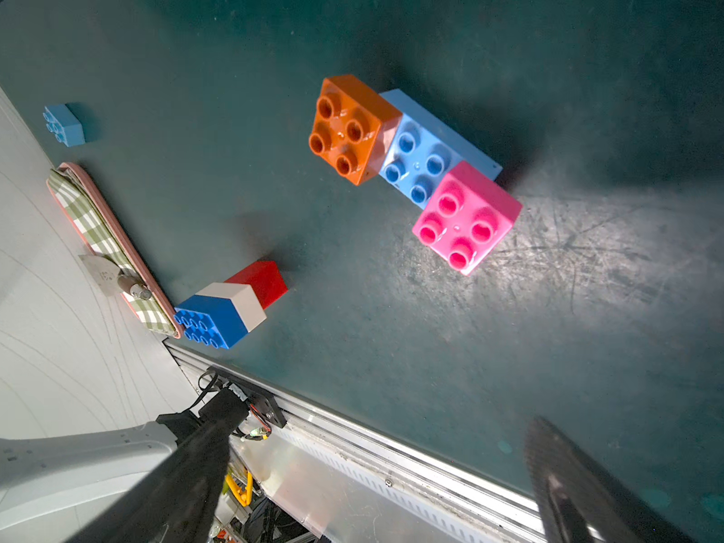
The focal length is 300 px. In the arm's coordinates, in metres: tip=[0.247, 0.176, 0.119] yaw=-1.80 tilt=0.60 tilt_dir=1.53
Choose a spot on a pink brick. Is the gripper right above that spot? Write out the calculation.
Pink brick: at (469, 216)
Where the gripper would land: (478, 268)
Offset right in the image ≈ 0.000 m
Offset up in the image ≈ 0.044 m
Image right, in the arm's axes = (cos(yaw), sin(yaw)) = (cos(-1.80), sin(-1.80)) = (-0.227, -0.974)
Image up, in the arm's axes = (-sin(yaw), cos(yaw)) = (0.974, -0.227)
Move = offset right * image right + offset up * image up = 0.000 * (-0.227, -0.974) + 0.044 * (0.974, -0.227) = (0.043, -0.010) m
New position = tip + move = (0.247, 0.176) + (0.043, -0.010) = (0.290, 0.166) m
Length of the move = sqrt(0.043^2 + (-0.010)^2) = 0.044 m
Lined up (within 0.02 m)? 0.044 >= 0.02, so no
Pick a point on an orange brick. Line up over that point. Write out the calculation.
Orange brick: at (358, 119)
Where the gripper would land: (478, 268)
Offset right in the image ≈ -0.051 m
Offset up in the image ≈ 0.074 m
Image right, in the arm's axes = (cos(yaw), sin(yaw)) = (cos(-1.80), sin(-1.80)) = (-0.227, -0.974)
Image up, in the arm's axes = (-sin(yaw), cos(yaw)) = (0.974, -0.227)
Move = offset right * image right + offset up * image up = -0.051 * (-0.227, -0.974) + 0.074 * (0.974, -0.227) = (0.084, 0.033) m
New position = tip + move = (0.247, 0.176) + (0.084, 0.033) = (0.331, 0.209) m
Length of the move = sqrt(0.084^2 + 0.033^2) = 0.090 m
Lined up already (within 0.02 m)? 0.090 >= 0.02, so no
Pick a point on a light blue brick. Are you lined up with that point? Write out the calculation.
Light blue brick: at (427, 150)
Where the gripper would land: (478, 268)
Offset right in the image ≈ -0.029 m
Offset up in the image ≈ 0.061 m
Image right, in the arm's axes = (cos(yaw), sin(yaw)) = (cos(-1.80), sin(-1.80)) = (-0.227, -0.974)
Image up, in the arm's axes = (-sin(yaw), cos(yaw)) = (0.974, -0.227)
Move = offset right * image right + offset up * image up = -0.029 * (-0.227, -0.974) + 0.061 * (0.974, -0.227) = (0.066, 0.014) m
New position = tip + move = (0.247, 0.176) + (0.066, 0.014) = (0.313, 0.190) m
Length of the move = sqrt(0.066^2 + 0.014^2) = 0.067 m
Lined up (within 0.02 m)? 0.067 >= 0.02, so no
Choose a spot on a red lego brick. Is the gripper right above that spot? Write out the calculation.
Red lego brick: at (261, 274)
Where the gripper would land: (478, 268)
Offset right in the image ≈ -0.179 m
Offset up in the image ≈ -0.060 m
Image right, in the arm's axes = (cos(yaw), sin(yaw)) = (cos(-1.80), sin(-1.80)) = (-0.227, -0.974)
Image up, in the arm's axes = (-sin(yaw), cos(yaw)) = (0.974, -0.227)
Move = offset right * image right + offset up * image up = -0.179 * (-0.227, -0.974) + (-0.060) * (0.974, -0.227) = (-0.018, 0.188) m
New position = tip + move = (0.247, 0.176) + (-0.018, 0.188) = (0.229, 0.364) m
Length of the move = sqrt((-0.018)^2 + 0.188^2) = 0.189 m
Lined up (within 0.02 m)? 0.189 >= 0.02, so no
